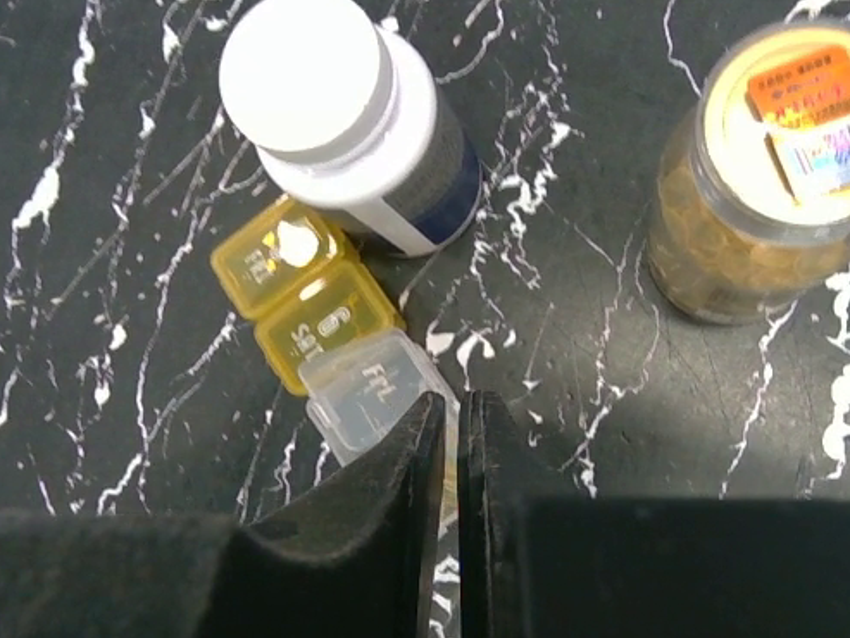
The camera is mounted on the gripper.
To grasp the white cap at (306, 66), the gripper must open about 41 mm.
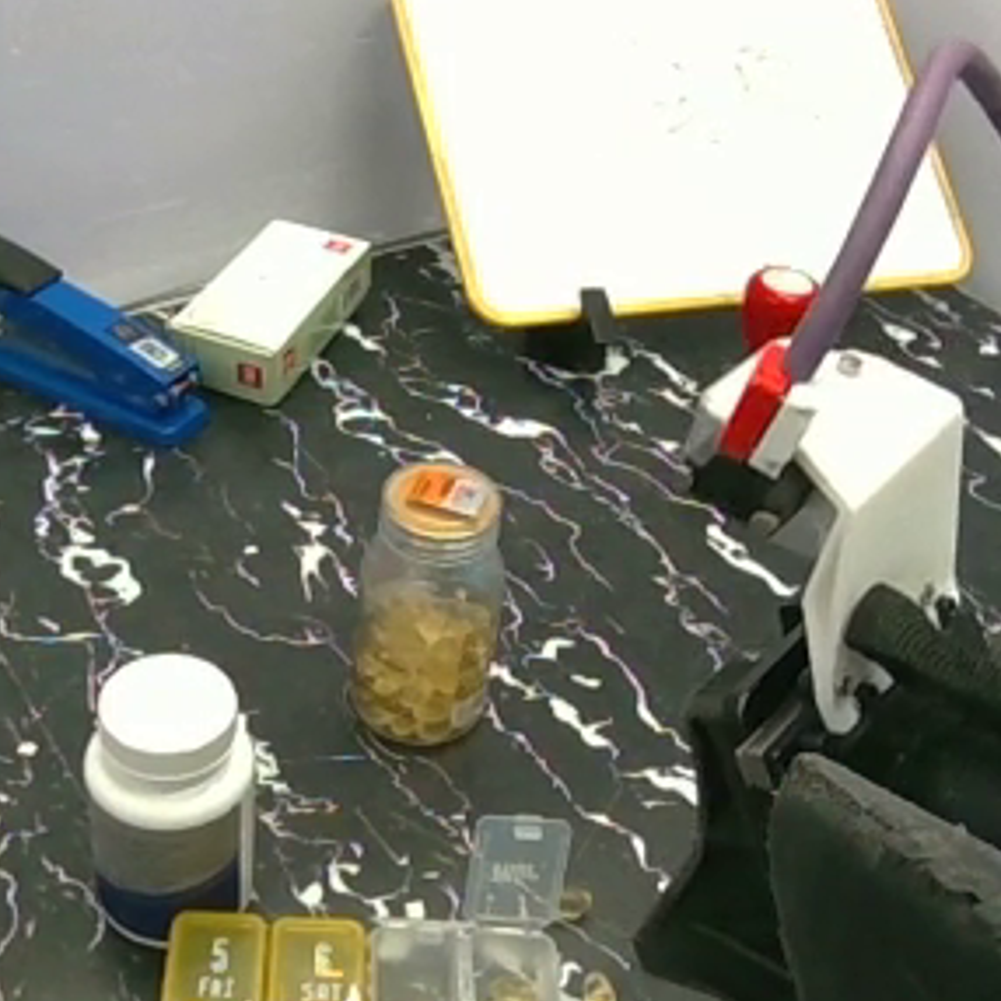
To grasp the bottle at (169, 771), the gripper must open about 46 mm.
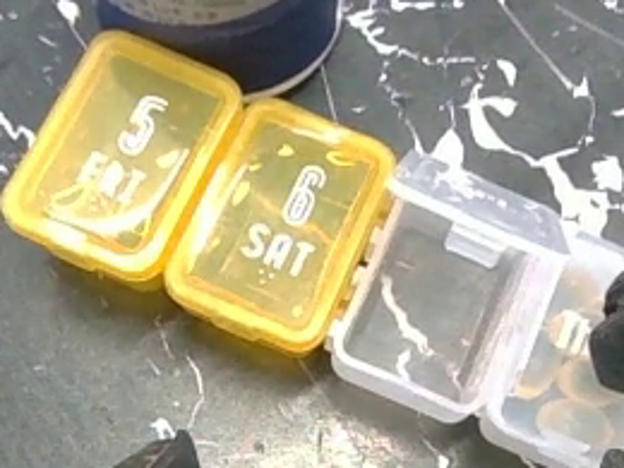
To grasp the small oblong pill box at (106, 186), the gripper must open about 29 mm.
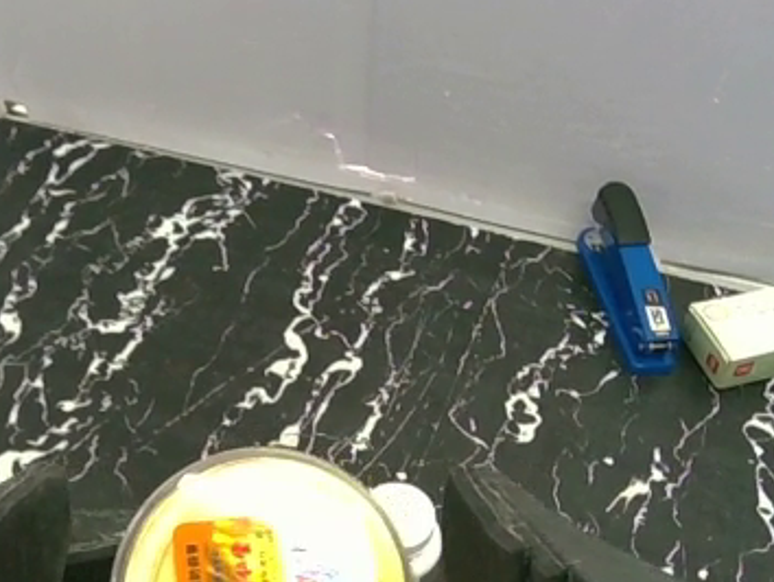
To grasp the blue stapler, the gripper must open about 49 mm.
